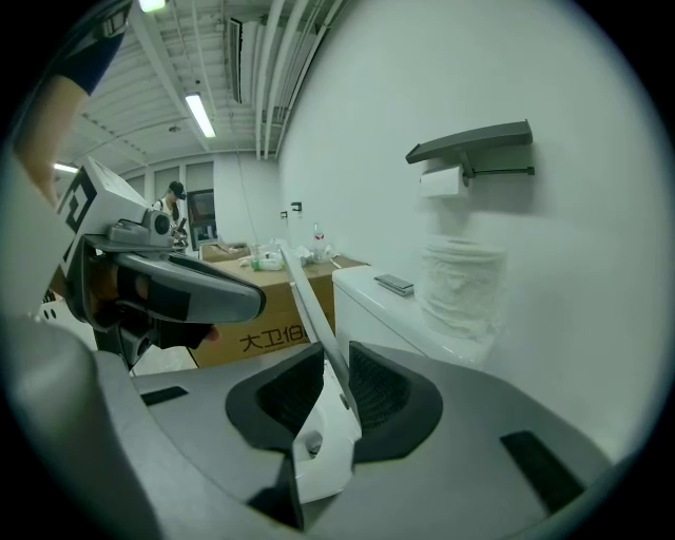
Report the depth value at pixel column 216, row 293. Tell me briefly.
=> The distance between the lens and pixel column 216, row 293 is 85 millimeters.
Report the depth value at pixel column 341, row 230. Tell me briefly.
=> The distance between the lens and pixel column 341, row 230 is 939 millimeters.
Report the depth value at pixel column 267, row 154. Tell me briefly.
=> The distance between the lens and pixel column 267, row 154 is 2875 millimeters.
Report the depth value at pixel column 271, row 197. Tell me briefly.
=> The distance between the lens and pixel column 271, row 197 is 3307 millimeters.
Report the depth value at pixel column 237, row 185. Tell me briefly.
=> The distance between the lens and pixel column 237, row 185 is 2991 millimeters.
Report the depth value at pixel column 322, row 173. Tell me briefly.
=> The distance between the lens and pixel column 322, row 173 is 1071 millimeters.
